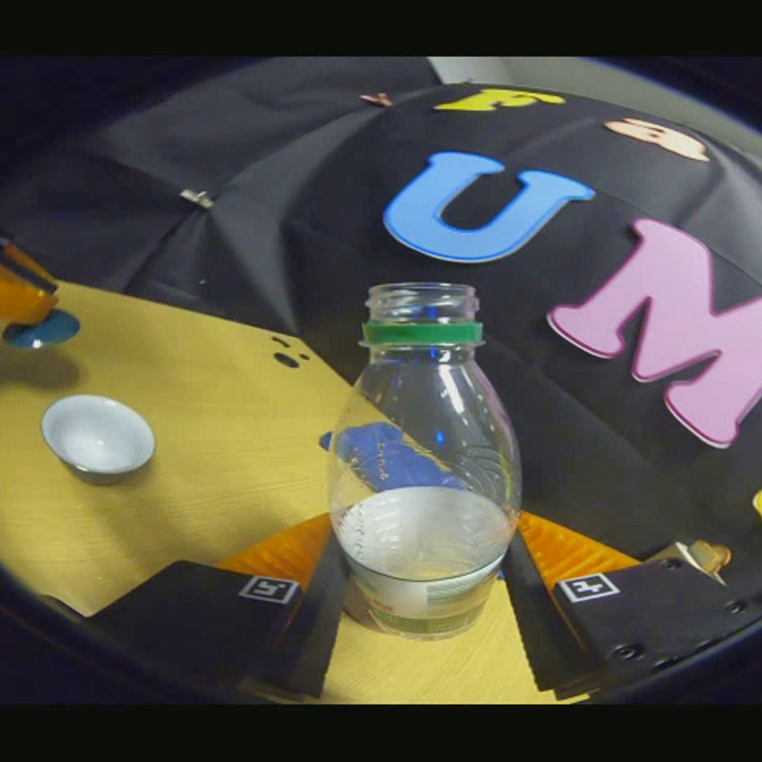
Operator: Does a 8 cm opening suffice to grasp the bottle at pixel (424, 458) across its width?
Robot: Yes.
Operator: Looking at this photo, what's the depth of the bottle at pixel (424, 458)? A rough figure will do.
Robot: The bottle at pixel (424, 458) sits 4 in from the camera.
